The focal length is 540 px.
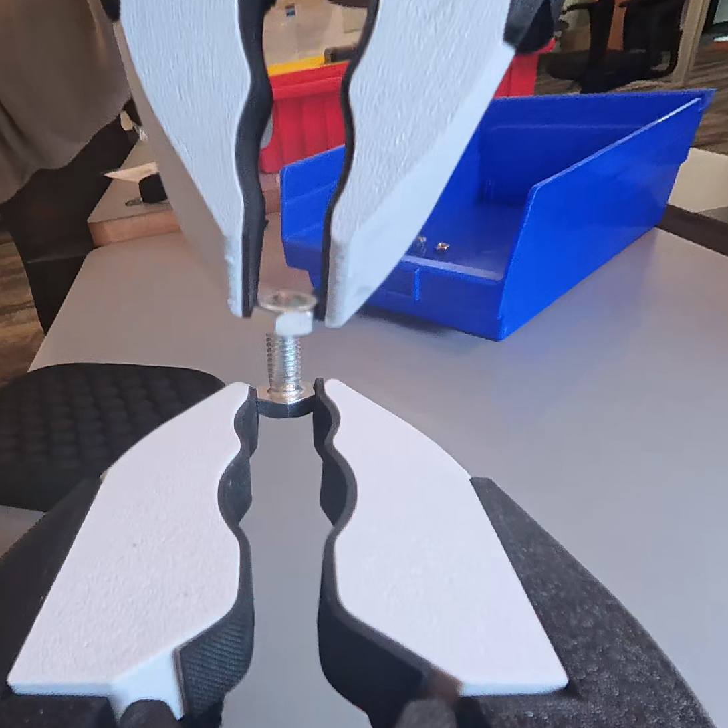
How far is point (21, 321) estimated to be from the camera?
2.446m

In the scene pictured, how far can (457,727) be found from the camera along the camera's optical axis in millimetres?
61

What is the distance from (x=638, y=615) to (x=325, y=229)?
191 mm

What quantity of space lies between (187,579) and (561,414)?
0.908 ft

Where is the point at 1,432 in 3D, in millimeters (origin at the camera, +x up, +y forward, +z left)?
(-43, 299, 222)

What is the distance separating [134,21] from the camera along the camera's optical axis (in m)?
0.097

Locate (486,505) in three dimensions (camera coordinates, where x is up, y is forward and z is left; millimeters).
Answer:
(-24, 91, -20)

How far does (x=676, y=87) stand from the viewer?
5.385m

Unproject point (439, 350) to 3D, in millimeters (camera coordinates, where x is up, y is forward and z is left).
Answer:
(5, 384, -48)

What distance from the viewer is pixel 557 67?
137.29 inches

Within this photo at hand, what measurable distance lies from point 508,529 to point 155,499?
57mm

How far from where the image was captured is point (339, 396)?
4.68 inches

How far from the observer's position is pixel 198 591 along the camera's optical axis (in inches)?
2.70

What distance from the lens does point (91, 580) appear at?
2.68 inches

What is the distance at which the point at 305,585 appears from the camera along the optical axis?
8.68 inches
